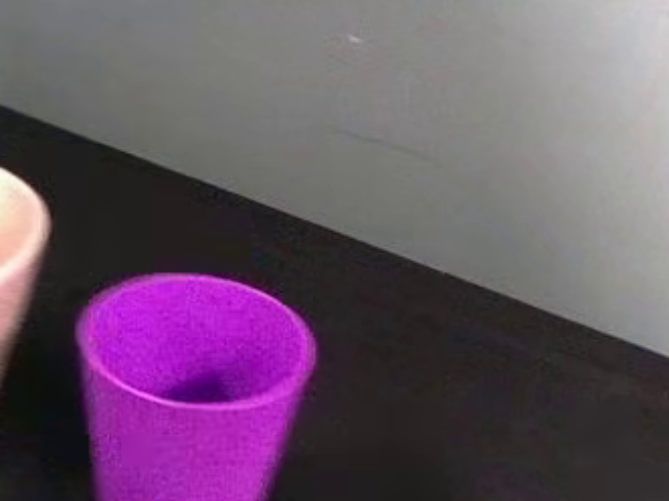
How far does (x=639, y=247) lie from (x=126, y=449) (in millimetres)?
599

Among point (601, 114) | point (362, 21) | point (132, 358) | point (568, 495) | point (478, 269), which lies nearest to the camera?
point (132, 358)

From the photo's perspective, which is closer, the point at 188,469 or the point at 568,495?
the point at 188,469

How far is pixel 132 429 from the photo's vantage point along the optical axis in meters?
0.202

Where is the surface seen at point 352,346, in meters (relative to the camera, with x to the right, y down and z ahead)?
(0.009, 0.046, 0.384)

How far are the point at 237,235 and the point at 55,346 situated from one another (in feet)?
0.449

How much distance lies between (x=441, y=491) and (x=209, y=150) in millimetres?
608

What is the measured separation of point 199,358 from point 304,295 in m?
0.157

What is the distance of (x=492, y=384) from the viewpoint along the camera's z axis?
1.230ft

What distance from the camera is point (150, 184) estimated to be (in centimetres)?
48.6

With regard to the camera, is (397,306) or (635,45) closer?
(397,306)

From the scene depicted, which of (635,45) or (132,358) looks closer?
(132,358)

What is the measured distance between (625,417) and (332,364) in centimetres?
13.7

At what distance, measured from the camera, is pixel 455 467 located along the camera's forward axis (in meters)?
0.325

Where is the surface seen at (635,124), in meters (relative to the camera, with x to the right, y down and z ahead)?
(0.252, -0.106, 0.670)

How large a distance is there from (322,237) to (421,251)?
0.349m

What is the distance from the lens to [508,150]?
724 mm

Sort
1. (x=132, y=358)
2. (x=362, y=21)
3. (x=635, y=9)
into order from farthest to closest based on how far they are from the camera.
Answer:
(x=362, y=21) → (x=635, y=9) → (x=132, y=358)

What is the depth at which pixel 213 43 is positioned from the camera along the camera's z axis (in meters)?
0.804

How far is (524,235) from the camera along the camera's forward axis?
74.9 cm

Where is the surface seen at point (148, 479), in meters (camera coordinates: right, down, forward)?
(-0.050, 0.061, 0.211)

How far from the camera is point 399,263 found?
1.491 feet

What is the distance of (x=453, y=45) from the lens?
0.707 m
